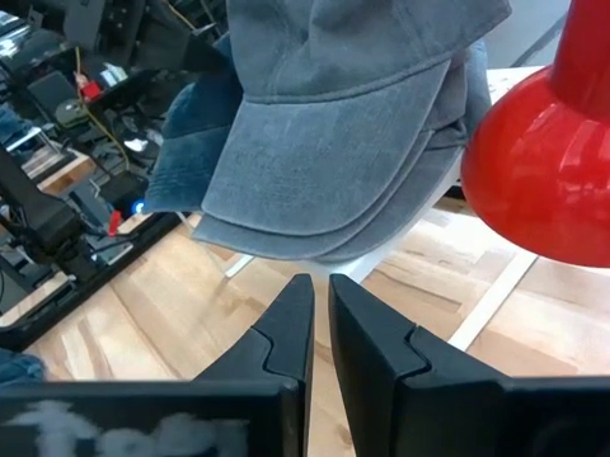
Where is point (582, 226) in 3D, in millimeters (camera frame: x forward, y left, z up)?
(197, -130, 1)

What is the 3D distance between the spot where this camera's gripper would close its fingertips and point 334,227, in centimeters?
11.7

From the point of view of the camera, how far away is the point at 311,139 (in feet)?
0.776

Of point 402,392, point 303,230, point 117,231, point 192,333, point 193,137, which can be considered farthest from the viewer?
point 117,231

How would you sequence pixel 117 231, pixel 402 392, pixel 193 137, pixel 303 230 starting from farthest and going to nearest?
pixel 117 231 → pixel 193 137 → pixel 303 230 → pixel 402 392

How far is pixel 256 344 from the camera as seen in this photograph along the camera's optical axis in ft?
0.222

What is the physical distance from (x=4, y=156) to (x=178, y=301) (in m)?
0.316

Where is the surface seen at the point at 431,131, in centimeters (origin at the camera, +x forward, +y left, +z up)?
(24.5, -7.4, 5.7)

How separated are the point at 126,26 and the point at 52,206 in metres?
0.428

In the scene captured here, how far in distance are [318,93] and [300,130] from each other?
0.077ft

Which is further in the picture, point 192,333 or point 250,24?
point 192,333

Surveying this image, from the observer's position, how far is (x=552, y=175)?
196 millimetres

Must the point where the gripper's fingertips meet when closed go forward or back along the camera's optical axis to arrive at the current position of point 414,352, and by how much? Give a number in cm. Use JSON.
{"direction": "back", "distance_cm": 4.4}

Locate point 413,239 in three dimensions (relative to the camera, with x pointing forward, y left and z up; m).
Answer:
(0.471, -0.122, -0.012)

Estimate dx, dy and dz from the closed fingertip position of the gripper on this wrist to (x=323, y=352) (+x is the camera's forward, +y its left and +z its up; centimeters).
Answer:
(29.5, -1.1, -10.3)

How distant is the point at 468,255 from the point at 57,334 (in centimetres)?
61.8

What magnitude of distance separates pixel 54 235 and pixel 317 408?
48.8 centimetres

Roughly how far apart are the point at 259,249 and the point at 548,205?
14.6cm

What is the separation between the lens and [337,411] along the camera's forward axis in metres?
0.351

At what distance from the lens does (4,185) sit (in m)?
0.556

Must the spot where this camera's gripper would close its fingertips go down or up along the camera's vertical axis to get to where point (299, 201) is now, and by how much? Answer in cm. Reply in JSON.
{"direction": "up", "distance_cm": 3.3}

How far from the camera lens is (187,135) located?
0.329 m

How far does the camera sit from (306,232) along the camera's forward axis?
224 mm

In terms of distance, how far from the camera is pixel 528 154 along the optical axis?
0.202m

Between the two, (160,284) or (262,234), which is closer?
(262,234)

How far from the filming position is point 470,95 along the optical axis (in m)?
0.272

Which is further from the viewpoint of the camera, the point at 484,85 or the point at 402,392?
the point at 484,85
